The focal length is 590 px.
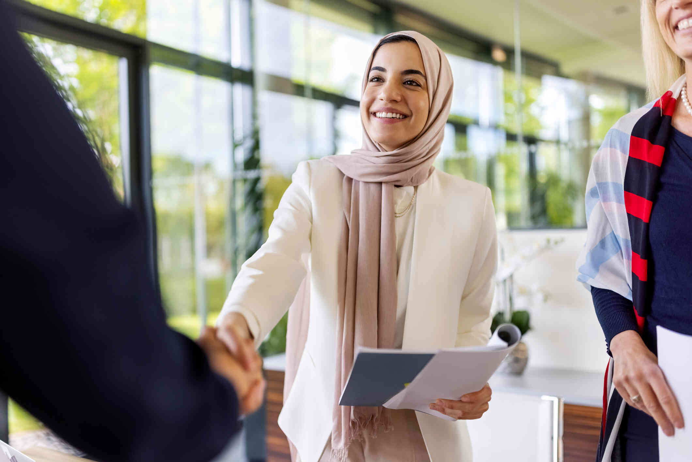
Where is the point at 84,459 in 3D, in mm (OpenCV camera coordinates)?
(-573, 501, 1299)

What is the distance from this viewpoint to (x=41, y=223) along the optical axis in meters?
0.35

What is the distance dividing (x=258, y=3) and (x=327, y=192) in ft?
10.8

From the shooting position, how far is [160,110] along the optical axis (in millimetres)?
3889

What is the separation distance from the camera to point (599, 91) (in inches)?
132

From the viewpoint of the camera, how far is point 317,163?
4.90 ft

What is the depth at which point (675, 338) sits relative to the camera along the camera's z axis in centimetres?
90

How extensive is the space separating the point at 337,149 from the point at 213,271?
125 centimetres

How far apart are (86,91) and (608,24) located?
9.73 feet

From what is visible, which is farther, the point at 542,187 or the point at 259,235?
the point at 259,235

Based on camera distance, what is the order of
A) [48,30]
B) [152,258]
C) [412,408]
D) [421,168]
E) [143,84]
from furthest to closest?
[143,84]
[48,30]
[421,168]
[412,408]
[152,258]

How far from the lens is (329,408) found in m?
1.33

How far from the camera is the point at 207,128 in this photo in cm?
416

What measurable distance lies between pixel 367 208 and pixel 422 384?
51 centimetres

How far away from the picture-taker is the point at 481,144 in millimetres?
3820

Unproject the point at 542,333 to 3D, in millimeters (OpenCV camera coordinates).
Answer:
(882, 457, 2658)

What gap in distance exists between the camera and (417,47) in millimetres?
1498

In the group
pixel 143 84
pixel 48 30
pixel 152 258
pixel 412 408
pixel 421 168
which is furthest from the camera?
pixel 143 84

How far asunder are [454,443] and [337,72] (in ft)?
11.3

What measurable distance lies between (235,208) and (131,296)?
12.8ft

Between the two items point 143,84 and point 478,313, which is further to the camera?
point 143,84

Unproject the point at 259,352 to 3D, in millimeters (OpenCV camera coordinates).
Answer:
(-614, 862, 4215)

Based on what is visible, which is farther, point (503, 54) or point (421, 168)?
point (503, 54)
